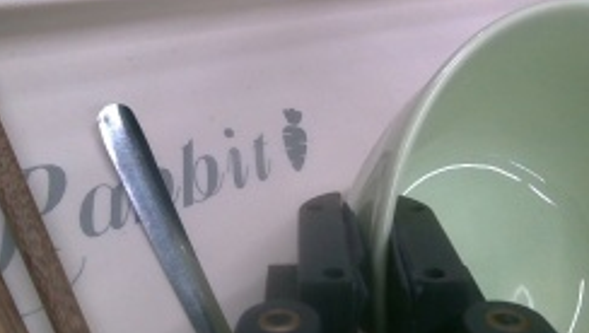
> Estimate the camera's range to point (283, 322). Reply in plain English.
Point (283, 322) appears at a camera distance of 2.7 in.
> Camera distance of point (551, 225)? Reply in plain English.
The distance between the camera and point (551, 225) comes out to 6.8 in.
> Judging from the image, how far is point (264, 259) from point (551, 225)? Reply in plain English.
Point (264, 259) and point (551, 225) sit about 3.9 in from each other.
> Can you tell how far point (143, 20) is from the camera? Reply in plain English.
In camera coordinates, point (143, 20) has a depth of 5.9 in.
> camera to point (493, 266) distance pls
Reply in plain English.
Along the camera's viewing axis, point (493, 266) is 6.6 in out.
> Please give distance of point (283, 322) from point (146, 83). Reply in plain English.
Taking depth into account, point (283, 322) and point (146, 83) are 3.8 in apart.
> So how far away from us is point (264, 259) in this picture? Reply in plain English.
In this image, the depth of point (264, 259) is roughly 5.7 in.
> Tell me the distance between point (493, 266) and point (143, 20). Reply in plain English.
The 3D distance between point (493, 266) and point (143, 20) comes to 5.2 in.
